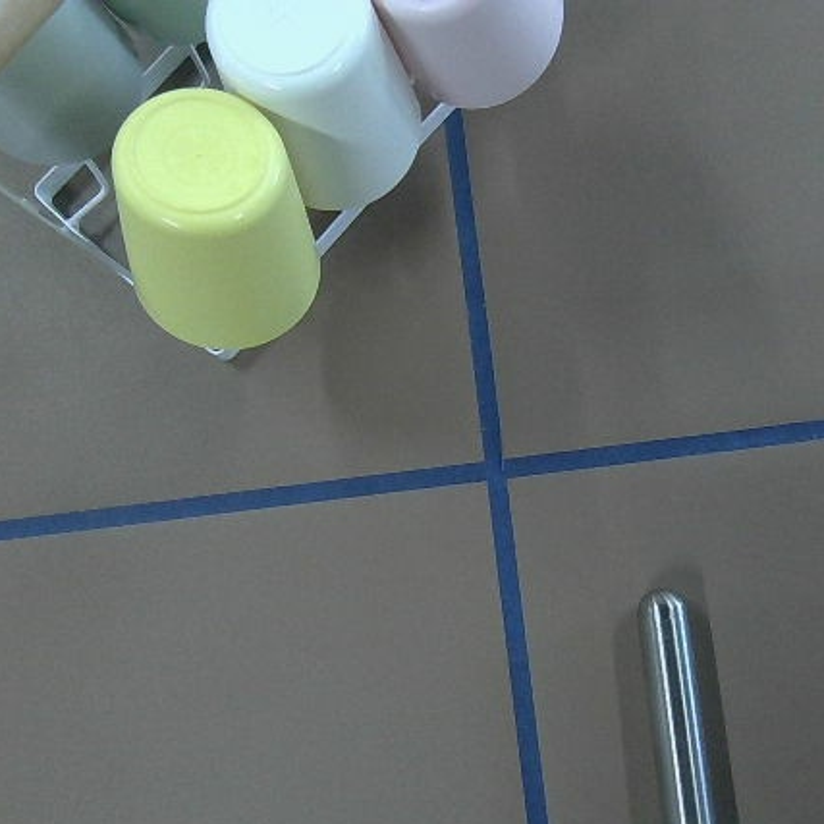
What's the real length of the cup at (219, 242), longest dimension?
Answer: Approx. 3.8 inches.
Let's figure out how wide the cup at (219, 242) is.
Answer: Approx. 2.5 inches.
